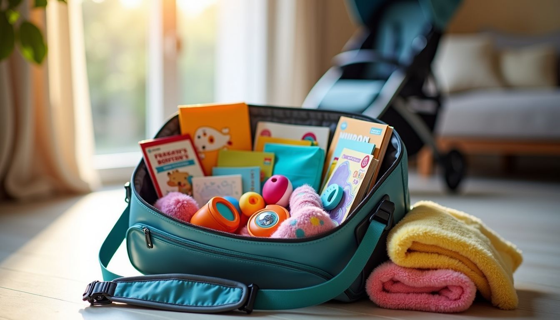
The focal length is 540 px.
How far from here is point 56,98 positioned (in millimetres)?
2074

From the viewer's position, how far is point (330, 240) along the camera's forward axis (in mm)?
942

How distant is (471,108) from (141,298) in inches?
95.0

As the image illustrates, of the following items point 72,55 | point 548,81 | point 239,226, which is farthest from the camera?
point 548,81

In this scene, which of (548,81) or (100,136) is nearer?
(100,136)

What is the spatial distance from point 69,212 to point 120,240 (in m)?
0.76

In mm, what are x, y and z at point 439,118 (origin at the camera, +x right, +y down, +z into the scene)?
(814, -213, 2752)

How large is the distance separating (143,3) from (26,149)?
1023 millimetres

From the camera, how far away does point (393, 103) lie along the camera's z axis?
2.13 metres

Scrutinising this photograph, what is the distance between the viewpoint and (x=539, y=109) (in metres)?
2.75

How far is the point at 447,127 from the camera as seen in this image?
3.00m

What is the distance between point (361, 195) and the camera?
1.03m

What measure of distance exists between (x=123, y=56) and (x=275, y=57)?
2.77 ft

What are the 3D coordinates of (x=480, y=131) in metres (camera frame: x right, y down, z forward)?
(1.07, -0.16, 2.90)

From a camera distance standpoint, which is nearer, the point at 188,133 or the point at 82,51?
the point at 188,133

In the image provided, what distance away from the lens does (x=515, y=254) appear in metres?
1.20

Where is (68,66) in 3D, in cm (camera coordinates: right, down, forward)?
(-81, -36, 207)

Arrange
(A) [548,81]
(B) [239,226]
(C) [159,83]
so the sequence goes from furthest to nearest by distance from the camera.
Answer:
(A) [548,81], (C) [159,83], (B) [239,226]

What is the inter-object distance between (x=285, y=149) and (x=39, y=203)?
3.62ft

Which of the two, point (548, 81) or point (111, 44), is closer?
point (111, 44)

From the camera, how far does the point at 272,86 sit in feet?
10.1

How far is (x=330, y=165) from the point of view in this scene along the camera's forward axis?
121cm

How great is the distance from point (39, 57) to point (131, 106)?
150 centimetres
